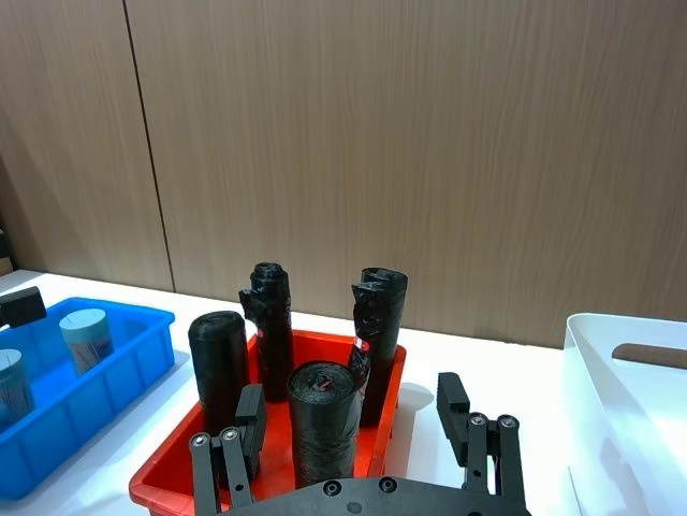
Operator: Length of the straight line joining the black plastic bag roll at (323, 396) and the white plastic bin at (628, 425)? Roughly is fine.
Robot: 38cm
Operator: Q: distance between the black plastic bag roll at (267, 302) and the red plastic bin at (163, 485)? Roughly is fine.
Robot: 18cm
